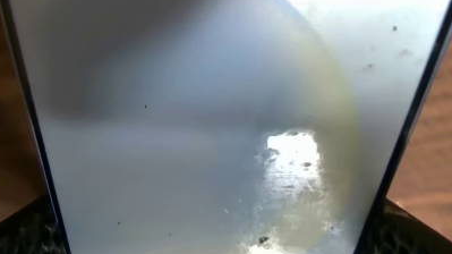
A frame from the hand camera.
Input: For the fingers to point straight at the phone located at column 231, row 7, how much horizontal and vertical travel is needed? Answer in a sentence.
Output: For the TCP to aim directly at the phone located at column 231, row 7, the required in-plane correction is 0.1 inches right and 2.3 inches up.
Input: How far away from the viewer does the phone located at column 231, row 7 sit? Answer in a sentence.
Output: The scene depth at the phone located at column 231, row 7 is 2.3 inches.
